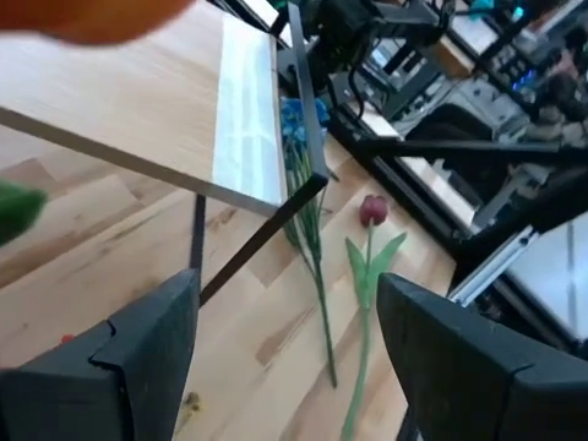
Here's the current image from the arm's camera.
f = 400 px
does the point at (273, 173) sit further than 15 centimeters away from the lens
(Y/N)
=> Y.
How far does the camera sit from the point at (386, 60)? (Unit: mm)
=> Somewhere near 2709 millimeters.
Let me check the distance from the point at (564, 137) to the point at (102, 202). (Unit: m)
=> About 1.587 meters.
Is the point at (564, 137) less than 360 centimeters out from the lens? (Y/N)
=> Y.
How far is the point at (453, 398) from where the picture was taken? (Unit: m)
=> Roughly 0.077 meters.
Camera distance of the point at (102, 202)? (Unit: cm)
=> It's 33.1 centimeters away.
